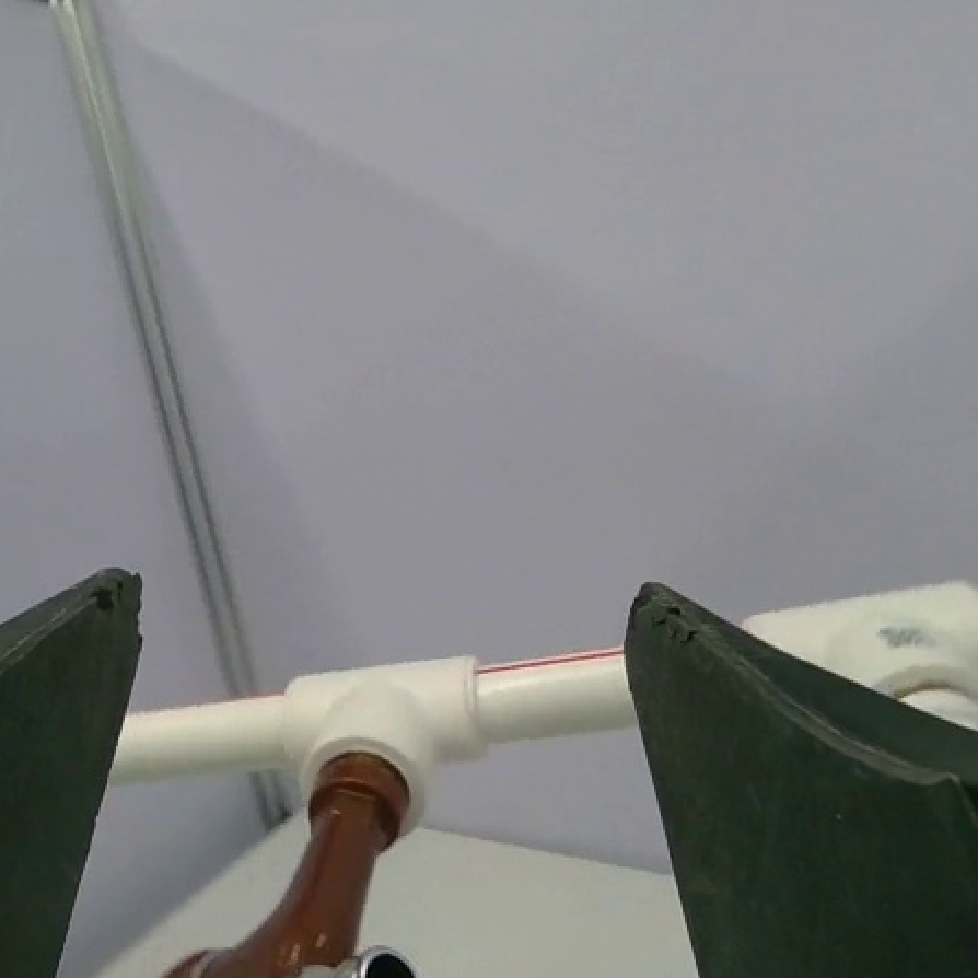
The gripper needs to line up with the faucet at (313,911); what side-to-side move does that take? No need to be exact. Spell it out.
left by fifteen millimetres
Check whether the tee at (386,723) sits less than 200 millimetres away from the jaw tips. (yes/no)
yes
I want to know how far the faucet at (313,911) is from the camera. No need to be exact. Spell it out.
one hundred ninety-three millimetres
